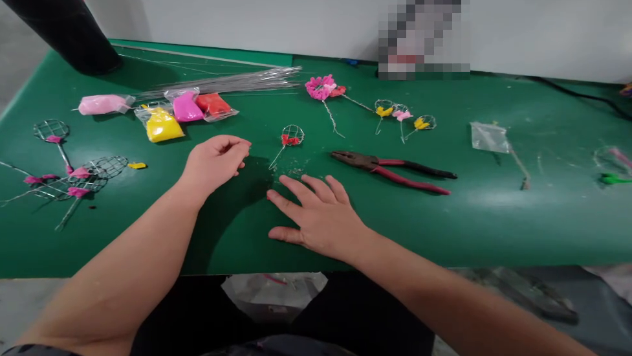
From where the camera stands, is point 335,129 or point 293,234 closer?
point 293,234

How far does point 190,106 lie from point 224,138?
12.3 centimetres

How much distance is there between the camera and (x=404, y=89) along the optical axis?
1.608 ft

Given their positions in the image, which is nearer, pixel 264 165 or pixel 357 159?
pixel 264 165

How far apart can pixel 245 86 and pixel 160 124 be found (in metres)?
0.187

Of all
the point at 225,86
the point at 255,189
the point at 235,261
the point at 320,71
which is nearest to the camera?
the point at 235,261

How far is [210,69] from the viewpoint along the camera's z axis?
343 mm

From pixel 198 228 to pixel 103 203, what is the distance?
13.9cm

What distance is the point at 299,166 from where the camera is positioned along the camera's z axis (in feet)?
1.086

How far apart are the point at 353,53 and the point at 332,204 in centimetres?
44.2

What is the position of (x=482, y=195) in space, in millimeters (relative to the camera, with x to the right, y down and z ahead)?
(268, 34, 436)

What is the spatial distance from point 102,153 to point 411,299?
459mm

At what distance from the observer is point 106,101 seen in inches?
9.15

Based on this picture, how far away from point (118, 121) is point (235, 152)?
236mm

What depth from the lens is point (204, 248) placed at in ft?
0.784

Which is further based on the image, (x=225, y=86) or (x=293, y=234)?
(x=225, y=86)

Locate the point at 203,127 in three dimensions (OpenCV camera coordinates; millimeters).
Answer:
(-186, -111, 298)

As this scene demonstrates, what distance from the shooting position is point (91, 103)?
0.730ft

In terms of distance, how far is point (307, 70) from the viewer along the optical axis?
1.384ft

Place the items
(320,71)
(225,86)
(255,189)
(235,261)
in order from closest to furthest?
(235,261) < (255,189) < (225,86) < (320,71)

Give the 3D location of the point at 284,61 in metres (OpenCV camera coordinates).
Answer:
(-0.065, -0.329, 0.406)

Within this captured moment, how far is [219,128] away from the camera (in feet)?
1.007

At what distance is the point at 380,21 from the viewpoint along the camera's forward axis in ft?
1.507
